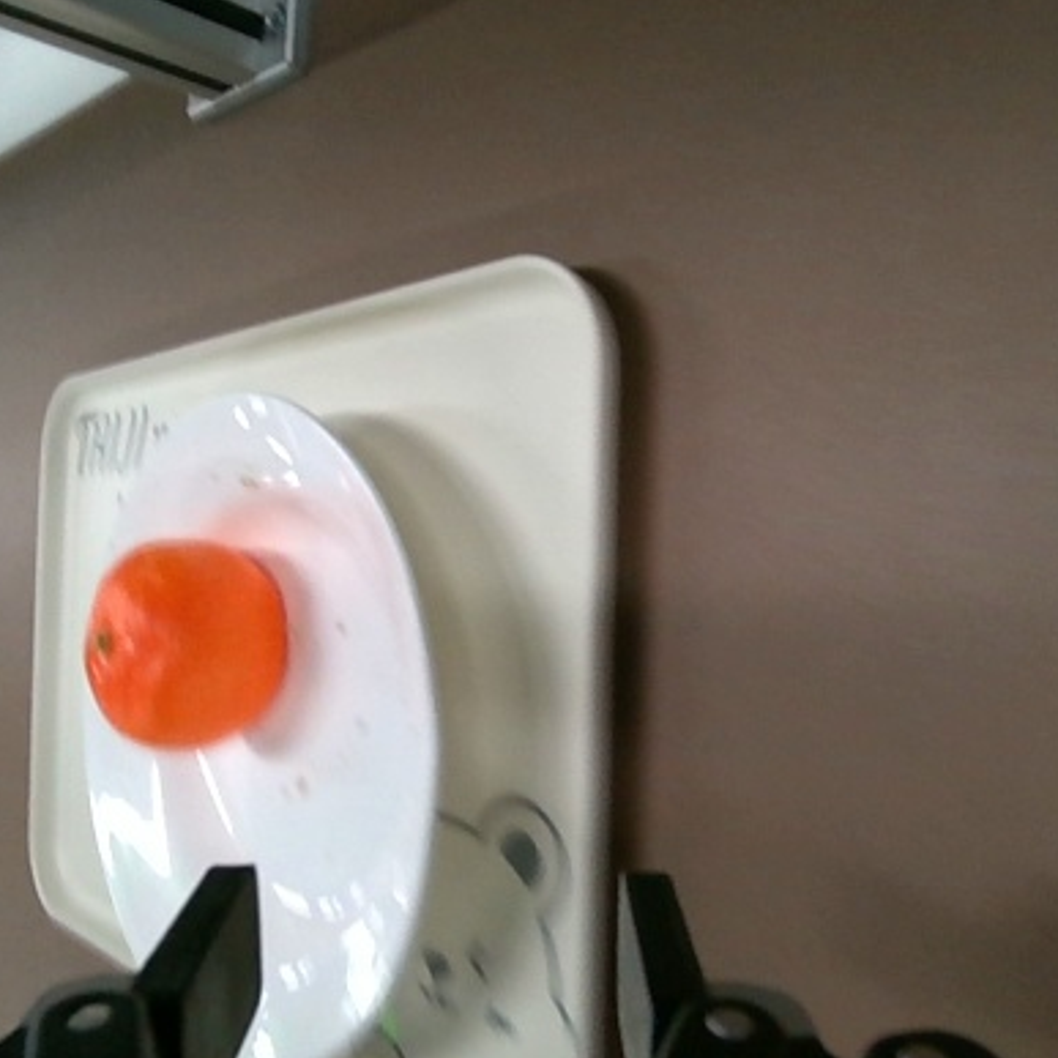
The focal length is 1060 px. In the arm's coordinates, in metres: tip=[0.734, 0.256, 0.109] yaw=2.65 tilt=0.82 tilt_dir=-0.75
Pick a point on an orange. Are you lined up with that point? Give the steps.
Orange: at (187, 630)
Spot straight below the gripper: (812, 822)
Error right in the picture ≈ -0.199 m
Error up in the picture ≈ 0.045 m
Picture right, in the arm's axes = (cos(yaw), sin(yaw)) = (cos(2.65), sin(2.65)) = (-0.882, 0.472)
Picture up, in the arm's axes = (-sin(yaw), cos(yaw)) = (-0.472, -0.882)
Move = error right × picture right + error up × picture up = -0.199 × (-0.882, 0.472) + 0.045 × (-0.472, -0.882) = (0.154, -0.134) m
Goal = tip + move = (0.734, 0.256) + (0.154, -0.134) = (0.888, 0.122) m
Distance to move = √(0.154² + (-0.134)²) = 0.204 m
Lined up (within 0.02 m)? 0.204 ≥ 0.02, so no
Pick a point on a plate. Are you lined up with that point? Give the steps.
Plate: at (315, 796)
Spot straight below the gripper: (812, 822)
Error right in the picture ≈ -0.188 m
Error up in the picture ≈ -0.013 m (as if seen from straight overhead; perspective puts the point's pixel above the landing spot)
Picture right, in the arm's axes = (cos(yaw), sin(yaw)) = (cos(2.65), sin(2.65)) = (-0.882, 0.472)
Picture up, in the arm's axes = (-sin(yaw), cos(yaw)) = (-0.472, -0.882)
Move = error right × picture right + error up × picture up = -0.188 × (-0.882, 0.472) + (-0.013) × (-0.472, -0.882) = (0.172, -0.077) m
Goal = tip + move = (0.734, 0.256) + (0.172, -0.077) = (0.906, 0.179) m
Distance to move = √(0.172² + (-0.077)²) = 0.188 m
Lined up (within 0.02 m)? 0.188 ≥ 0.02, so no
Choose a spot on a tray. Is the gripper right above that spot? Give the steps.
Tray: at (466, 386)
Spot straight below the gripper: (812, 822)
Error right in the picture ≈ -0.110 m
Error up in the picture ≈ 0.119 m
Picture right, in the arm's axes = (cos(yaw), sin(yaw)) = (cos(2.65), sin(2.65)) = (-0.882, 0.472)
Picture up, in the arm's axes = (-sin(yaw), cos(yaw)) = (-0.472, -0.882)
Move = error right × picture right + error up × picture up = -0.110 × (-0.882, 0.472) + 0.119 × (-0.472, -0.882) = (0.041, -0.157) m
Goal = tip + move = (0.734, 0.256) + (0.041, -0.157) = (0.775, 0.099) m
Distance to move = √(0.041² + (-0.157)²) = 0.162 m
Lined up (within 0.02 m)? 0.162 ≥ 0.02, so no
